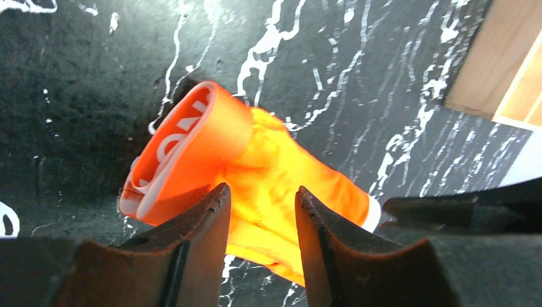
- Sideways distance, fingertips to the orange fabric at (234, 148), in meters?
= 0.013 left
- How deep is the orange fabric relative to the fingertips, in the gripper's pointing direction, in meters? Number only.
= 0.008
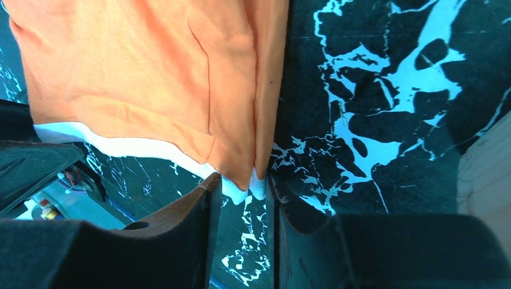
- Sideways distance, fingertips to the orange fabric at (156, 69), in meters?
= 0.042 left
- How deep is the orange fabric relative to the fingertips, in the gripper's pointing direction, in meters? Number only.
= 0.033
